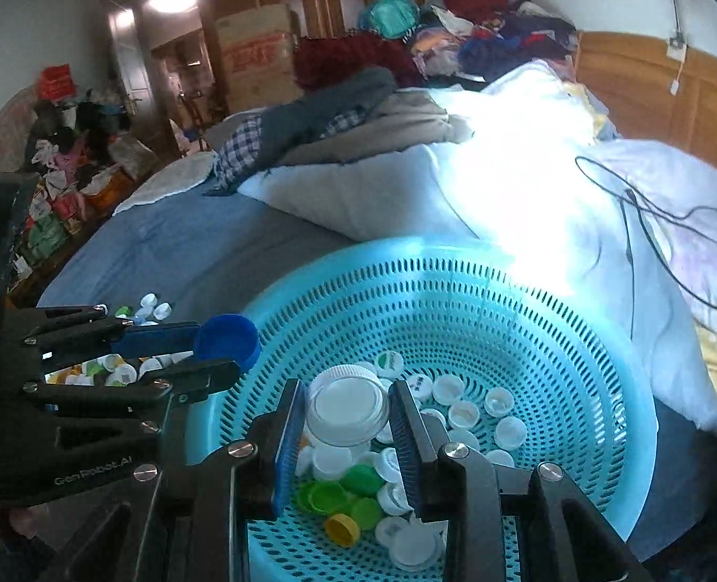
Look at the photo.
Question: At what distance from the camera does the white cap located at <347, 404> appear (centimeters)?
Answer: 11.4cm

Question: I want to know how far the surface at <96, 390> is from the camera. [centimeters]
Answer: 8.9cm

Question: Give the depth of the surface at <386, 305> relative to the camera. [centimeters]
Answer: 35.7cm

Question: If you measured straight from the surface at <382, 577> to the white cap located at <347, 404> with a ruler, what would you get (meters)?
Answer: 0.176m

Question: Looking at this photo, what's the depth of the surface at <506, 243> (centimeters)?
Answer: 39.1cm

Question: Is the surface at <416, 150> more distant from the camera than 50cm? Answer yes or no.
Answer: Yes

